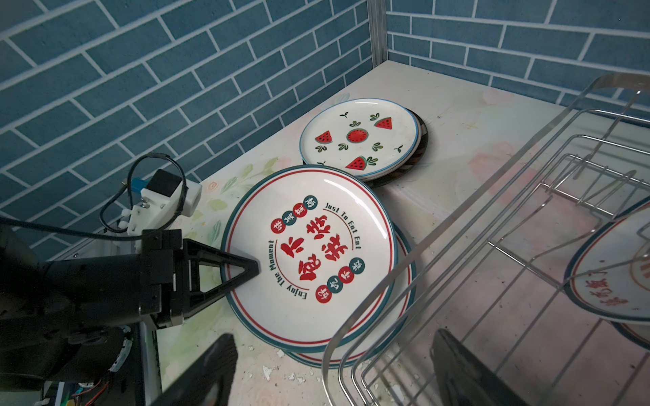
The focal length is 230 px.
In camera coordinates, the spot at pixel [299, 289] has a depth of 10.4 inches.
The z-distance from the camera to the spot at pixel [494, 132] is 15.2 inches.
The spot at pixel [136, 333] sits 12.5 inches from the camera.
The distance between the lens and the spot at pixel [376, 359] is 9.5 inches.
